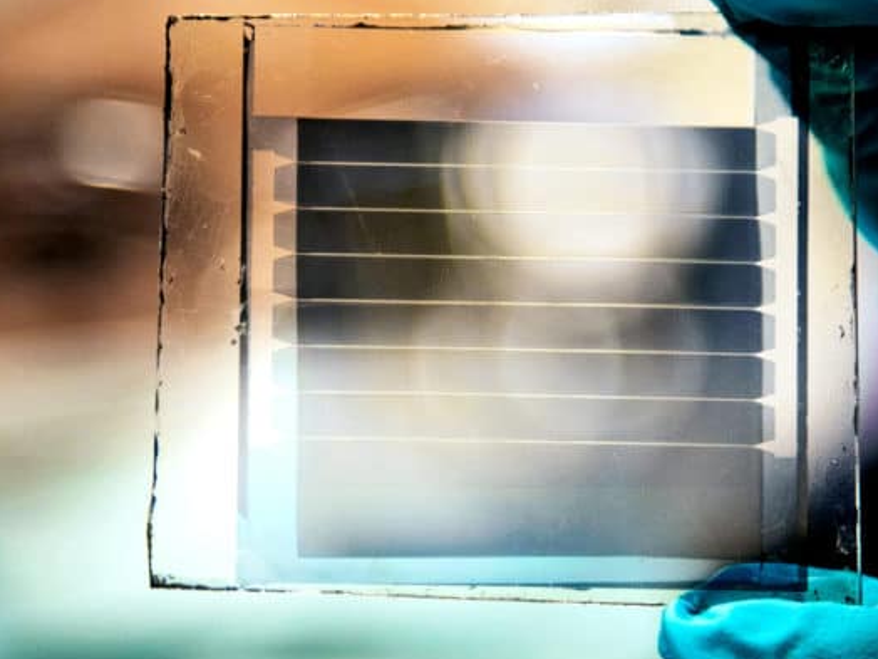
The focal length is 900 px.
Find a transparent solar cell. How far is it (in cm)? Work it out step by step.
Location: (498, 311)
Opposite edges: (161, 285), (850, 336)
Span in pixels = sqrt((850 - 161)^2 + (336 - 285)^2) = 691 px
Real span: about 7.4 cm
Depth = focal length * real span / span in pixels = 900 * 7.4 / 691 = 9.6 cm
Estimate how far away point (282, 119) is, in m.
0.097
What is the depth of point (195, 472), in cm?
9.7
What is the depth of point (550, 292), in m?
0.097
